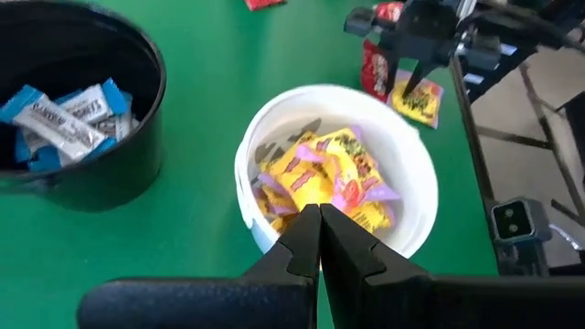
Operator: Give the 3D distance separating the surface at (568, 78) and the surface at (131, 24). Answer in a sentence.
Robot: I get 297.7cm.
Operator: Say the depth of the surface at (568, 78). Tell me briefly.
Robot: Somewhere near 218.9cm.
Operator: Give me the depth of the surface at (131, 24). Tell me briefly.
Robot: About 22.4cm.
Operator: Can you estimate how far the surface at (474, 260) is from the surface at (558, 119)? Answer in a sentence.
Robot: They're about 225.2cm apart.
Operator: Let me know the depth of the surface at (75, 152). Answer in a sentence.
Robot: That's 22.5cm.
